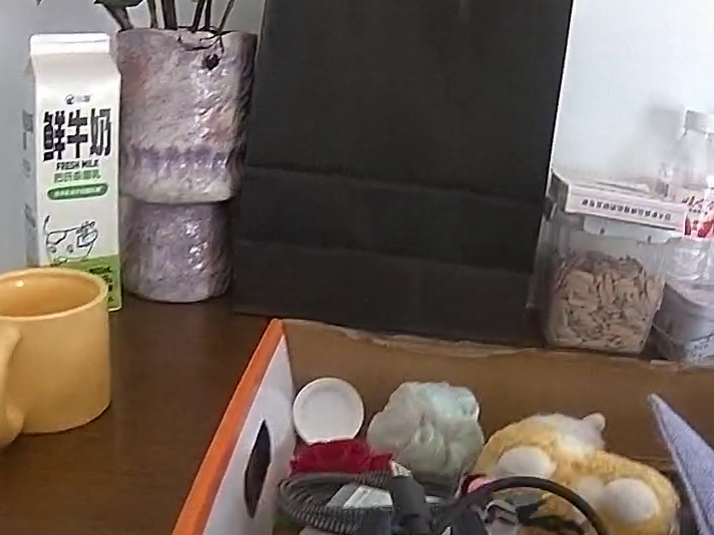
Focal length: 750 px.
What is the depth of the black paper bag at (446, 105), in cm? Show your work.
Physical size ≈ 24.8 cm
Opposite edges: (256, 79), (554, 121)
Size in pixels = √((554 - 256)² + (121 - 79)²) = 301 px
Distance = focal length × physical size / size in pixels = 750 × 24.8 / 301 = 61.8 cm
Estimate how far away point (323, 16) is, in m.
0.57
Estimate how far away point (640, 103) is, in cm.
69.7
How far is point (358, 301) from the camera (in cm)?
64.2
